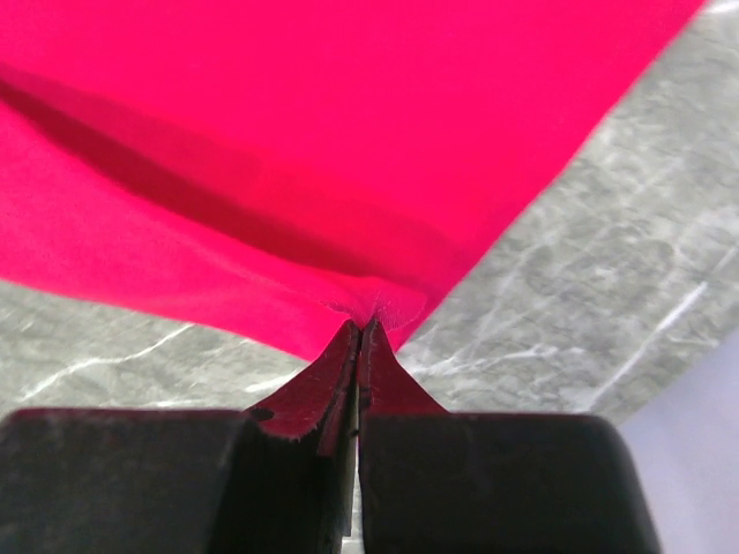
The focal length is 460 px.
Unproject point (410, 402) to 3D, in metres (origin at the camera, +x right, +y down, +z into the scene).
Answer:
(0.006, 0.023, 0.082)

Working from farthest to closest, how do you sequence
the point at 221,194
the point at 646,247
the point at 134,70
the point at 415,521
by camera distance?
the point at 646,247
the point at 221,194
the point at 134,70
the point at 415,521

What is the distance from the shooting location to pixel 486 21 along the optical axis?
154mm

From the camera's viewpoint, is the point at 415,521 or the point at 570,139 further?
the point at 570,139

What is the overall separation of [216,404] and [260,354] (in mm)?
38

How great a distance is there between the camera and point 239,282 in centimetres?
18.3

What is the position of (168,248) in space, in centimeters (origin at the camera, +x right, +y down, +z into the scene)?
(-8.1, -1.0, 17.3)

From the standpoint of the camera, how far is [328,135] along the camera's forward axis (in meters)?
0.167

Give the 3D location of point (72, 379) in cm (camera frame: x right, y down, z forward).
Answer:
(-14.1, 4.8, 20.6)

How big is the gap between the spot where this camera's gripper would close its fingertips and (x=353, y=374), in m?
0.050

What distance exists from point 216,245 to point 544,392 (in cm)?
18.1

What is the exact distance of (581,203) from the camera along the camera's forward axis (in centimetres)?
19.3

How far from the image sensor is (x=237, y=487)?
0.109ft

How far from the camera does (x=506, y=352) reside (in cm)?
22.6

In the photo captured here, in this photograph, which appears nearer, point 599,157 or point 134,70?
point 134,70

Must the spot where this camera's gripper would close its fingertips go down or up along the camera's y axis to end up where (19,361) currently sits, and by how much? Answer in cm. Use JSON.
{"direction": "down", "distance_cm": 2.0}

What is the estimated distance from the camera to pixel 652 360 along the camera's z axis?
0.786ft

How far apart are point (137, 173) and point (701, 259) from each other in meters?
0.247

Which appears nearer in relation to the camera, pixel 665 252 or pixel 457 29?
pixel 457 29

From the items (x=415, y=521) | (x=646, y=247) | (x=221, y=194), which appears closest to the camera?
(x=415, y=521)

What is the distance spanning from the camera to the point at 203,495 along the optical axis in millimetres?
30

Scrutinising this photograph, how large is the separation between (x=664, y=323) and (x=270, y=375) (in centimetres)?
19.9

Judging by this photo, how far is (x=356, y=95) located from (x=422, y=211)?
5.1 centimetres

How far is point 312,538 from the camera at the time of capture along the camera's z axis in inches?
2.48

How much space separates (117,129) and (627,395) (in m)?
0.273

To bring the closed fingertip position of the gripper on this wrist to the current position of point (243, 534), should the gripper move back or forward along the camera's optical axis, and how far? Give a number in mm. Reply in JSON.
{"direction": "back", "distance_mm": 114}

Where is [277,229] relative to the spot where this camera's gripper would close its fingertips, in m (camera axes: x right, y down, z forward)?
(-0.034, -0.036, 0.030)
